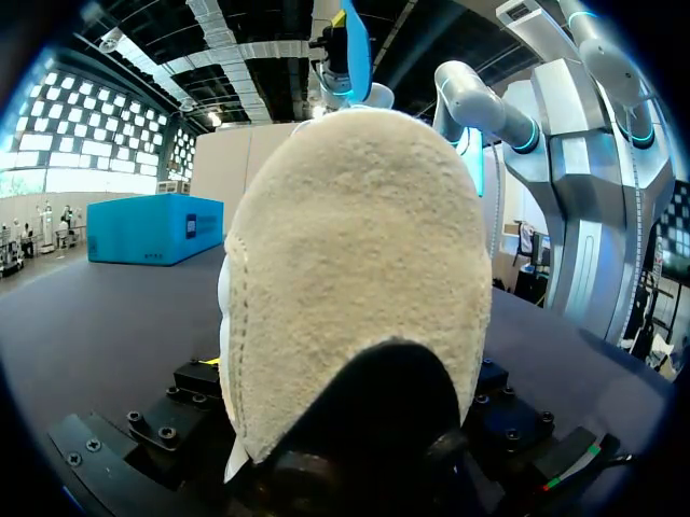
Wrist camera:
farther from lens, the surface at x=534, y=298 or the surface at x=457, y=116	The surface at x=534, y=298
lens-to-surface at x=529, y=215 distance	6.9 feet
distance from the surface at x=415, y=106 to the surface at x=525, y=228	13.8 feet
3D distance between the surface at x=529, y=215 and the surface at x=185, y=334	10.7 feet
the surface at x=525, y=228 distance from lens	7.0 feet
